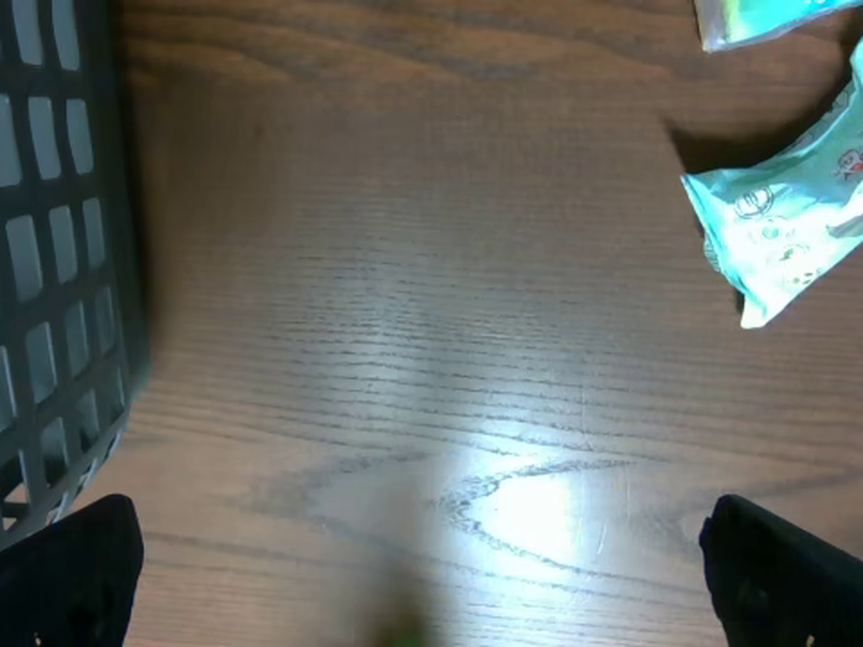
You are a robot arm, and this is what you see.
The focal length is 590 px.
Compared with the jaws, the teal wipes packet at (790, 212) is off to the right.
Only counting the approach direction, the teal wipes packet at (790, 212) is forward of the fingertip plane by 141 mm.
